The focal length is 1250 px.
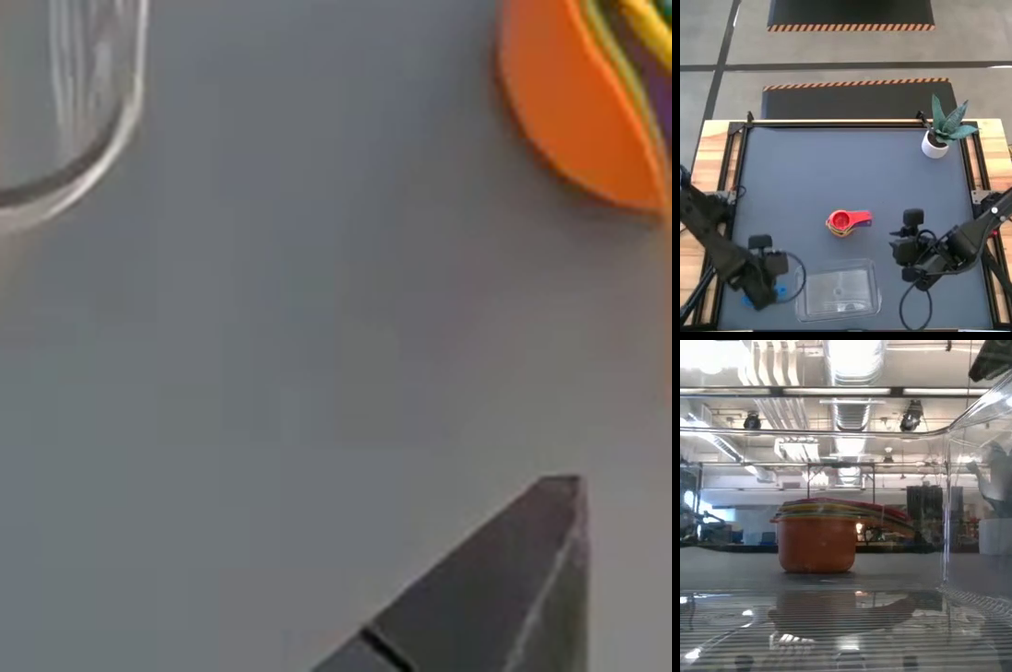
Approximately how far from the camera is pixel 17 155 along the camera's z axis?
0.263m

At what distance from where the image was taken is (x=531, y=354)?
0.279 metres

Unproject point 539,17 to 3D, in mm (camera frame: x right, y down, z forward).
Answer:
(45, -70, 275)

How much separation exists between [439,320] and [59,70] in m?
0.090

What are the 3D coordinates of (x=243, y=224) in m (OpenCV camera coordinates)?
(-0.017, -0.023, 0.271)

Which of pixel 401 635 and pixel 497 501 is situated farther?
pixel 497 501

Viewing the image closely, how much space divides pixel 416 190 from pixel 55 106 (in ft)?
0.243

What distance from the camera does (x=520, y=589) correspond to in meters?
0.081

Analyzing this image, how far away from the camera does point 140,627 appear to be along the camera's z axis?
0.807 feet

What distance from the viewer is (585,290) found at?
0.287 m

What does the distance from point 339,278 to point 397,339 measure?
0.018 metres

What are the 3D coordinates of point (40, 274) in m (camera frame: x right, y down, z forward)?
(-0.054, -0.012, 0.258)

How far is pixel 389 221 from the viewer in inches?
10.99

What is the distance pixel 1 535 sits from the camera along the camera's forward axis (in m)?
0.245

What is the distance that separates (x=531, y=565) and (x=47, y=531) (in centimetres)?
17.6

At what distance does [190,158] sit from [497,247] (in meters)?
0.068

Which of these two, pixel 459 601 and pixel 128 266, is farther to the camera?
pixel 128 266

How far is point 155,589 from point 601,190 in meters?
0.130

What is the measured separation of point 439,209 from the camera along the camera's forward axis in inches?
11.13

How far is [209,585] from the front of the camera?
251 millimetres
